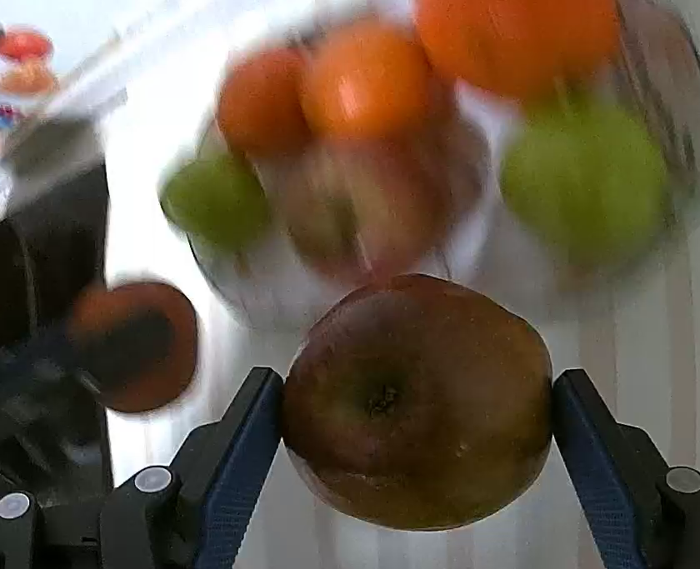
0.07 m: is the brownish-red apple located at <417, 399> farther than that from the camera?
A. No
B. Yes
B
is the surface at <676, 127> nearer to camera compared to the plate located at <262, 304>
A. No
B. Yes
B
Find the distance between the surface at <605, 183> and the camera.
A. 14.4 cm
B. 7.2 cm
A
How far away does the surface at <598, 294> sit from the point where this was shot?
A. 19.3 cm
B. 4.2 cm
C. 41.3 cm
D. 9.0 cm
A
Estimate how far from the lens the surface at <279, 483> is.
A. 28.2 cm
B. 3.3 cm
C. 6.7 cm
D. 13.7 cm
A
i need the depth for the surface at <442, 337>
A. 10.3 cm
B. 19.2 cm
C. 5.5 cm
A
